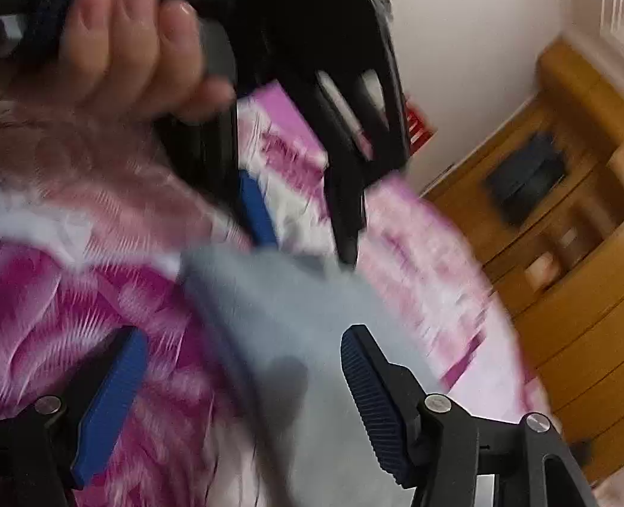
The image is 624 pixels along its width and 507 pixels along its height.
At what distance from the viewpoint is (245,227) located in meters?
0.188

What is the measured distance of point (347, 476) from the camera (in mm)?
129

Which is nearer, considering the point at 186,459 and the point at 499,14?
the point at 186,459

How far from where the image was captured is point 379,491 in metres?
0.134

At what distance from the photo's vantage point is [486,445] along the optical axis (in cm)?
7.3

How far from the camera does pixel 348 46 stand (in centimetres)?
11.8

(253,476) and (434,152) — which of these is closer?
(253,476)

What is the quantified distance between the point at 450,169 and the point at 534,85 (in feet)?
3.799

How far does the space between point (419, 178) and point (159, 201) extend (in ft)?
10.519

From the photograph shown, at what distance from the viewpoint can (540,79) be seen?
2.537 metres

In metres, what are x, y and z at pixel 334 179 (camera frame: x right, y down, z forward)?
(0.011, -0.033, 0.166)

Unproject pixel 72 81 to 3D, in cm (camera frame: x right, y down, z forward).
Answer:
(-6.1, -4.6, 7.3)

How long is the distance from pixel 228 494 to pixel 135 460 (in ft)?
0.107

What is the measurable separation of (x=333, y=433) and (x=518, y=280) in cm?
292.9

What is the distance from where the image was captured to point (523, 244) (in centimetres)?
266.7

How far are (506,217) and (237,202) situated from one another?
3.112 meters

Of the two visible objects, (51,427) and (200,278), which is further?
(200,278)

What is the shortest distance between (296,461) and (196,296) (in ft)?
0.237

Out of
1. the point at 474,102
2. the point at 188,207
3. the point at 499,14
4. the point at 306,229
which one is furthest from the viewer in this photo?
the point at 474,102

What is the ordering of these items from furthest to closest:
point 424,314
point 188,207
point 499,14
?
point 499,14
point 424,314
point 188,207

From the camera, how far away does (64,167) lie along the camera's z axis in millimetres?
114

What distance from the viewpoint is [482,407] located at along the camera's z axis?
35.9 centimetres

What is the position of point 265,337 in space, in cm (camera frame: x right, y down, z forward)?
(-1.8, 3.3, 14.0)
